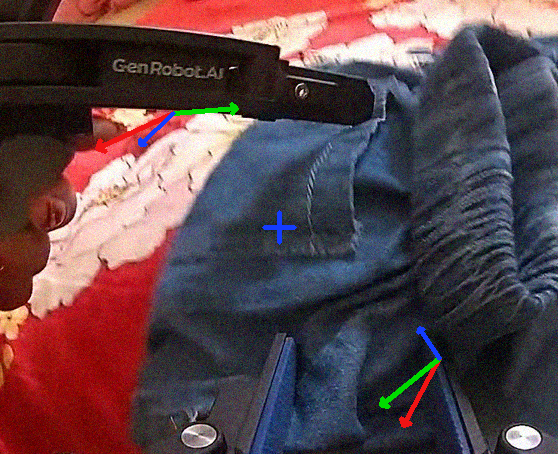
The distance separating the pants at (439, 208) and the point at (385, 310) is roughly three centimetres.
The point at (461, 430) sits eight centimetres from the camera.
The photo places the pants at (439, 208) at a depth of eleven centimetres.
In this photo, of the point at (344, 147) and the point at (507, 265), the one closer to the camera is the point at (507, 265).
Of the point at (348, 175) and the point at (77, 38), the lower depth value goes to the point at (77, 38).
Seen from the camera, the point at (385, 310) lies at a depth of twelve centimetres.
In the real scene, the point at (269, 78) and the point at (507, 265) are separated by seven centimetres, point to point.
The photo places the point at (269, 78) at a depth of eleven centimetres.
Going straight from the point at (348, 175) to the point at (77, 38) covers nine centimetres.
